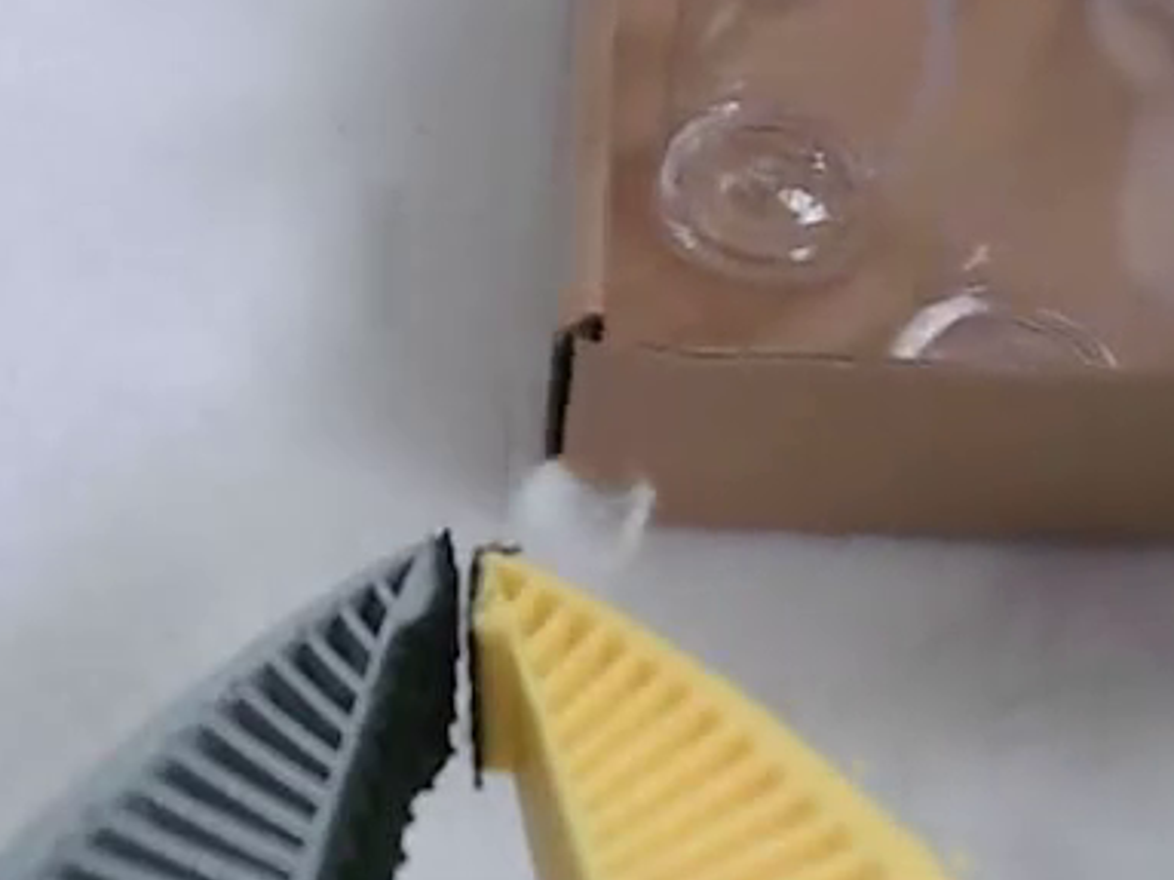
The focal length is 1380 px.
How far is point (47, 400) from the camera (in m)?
0.262
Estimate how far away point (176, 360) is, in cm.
26.8
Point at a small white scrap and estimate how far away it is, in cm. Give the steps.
Pixel: (574, 513)
Endpoints: (509, 506), (643, 540)
Size in pixels = sqrt((643 - 509)^2 + (540 - 506)^2) = 138 px
Actual size ≈ 2.5 cm
Distance = focal length * actual size / size in pixels = 1380 * 2.5 / 138 = 25.0 cm
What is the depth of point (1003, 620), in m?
0.248
